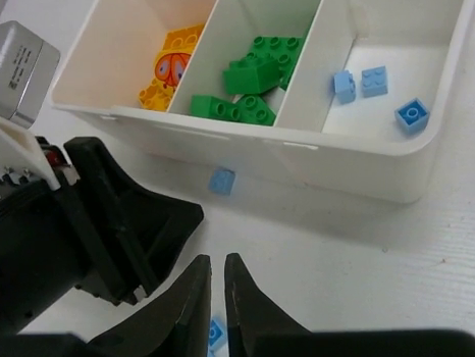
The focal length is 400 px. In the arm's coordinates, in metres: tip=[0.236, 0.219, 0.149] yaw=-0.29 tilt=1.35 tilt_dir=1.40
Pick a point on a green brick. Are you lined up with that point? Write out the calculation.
Green brick: at (256, 74)
Spot straight below the gripper: (323, 318)
Offset right in the picture ~ -0.016 m
Offset up in the picture ~ 0.168 m
Picture right, in the arm's axes = (cos(yaw), sin(yaw)) = (cos(-0.29), sin(-0.29)) = (0.958, -0.286)
Picture up, in the arm's axes = (-sin(yaw), cos(yaw)) = (0.286, 0.958)
Move = offset right * picture right + offset up * picture up = -0.016 * (0.958, -0.286) + 0.168 * (0.286, 0.958) = (0.033, 0.166) m
New position = tip + move = (0.236, 0.219) + (0.033, 0.166) = (0.269, 0.385) m
Distance to move = sqrt(0.033**2 + 0.166**2) = 0.169 m
Lined up (within 0.02 m)? 0.169 >= 0.02, so no
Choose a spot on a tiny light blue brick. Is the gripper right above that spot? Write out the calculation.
Tiny light blue brick: at (374, 78)
Spot straight below the gripper: (323, 318)
Offset right in the picture ~ 0.060 m
Offset up in the picture ~ 0.151 m
Picture right, in the arm's axes = (cos(yaw), sin(yaw)) = (cos(-0.29), sin(-0.29)) = (0.958, -0.286)
Picture up, in the arm's axes = (-sin(yaw), cos(yaw)) = (0.286, 0.958)
Move = offset right * picture right + offset up * picture up = 0.060 * (0.958, -0.286) + 0.151 * (0.286, 0.958) = (0.101, 0.127) m
New position = tip + move = (0.236, 0.219) + (0.101, 0.127) = (0.337, 0.346) m
Distance to move = sqrt(0.101**2 + 0.127**2) = 0.162 m
Lined up (within 0.02 m)? 0.162 >= 0.02, so no
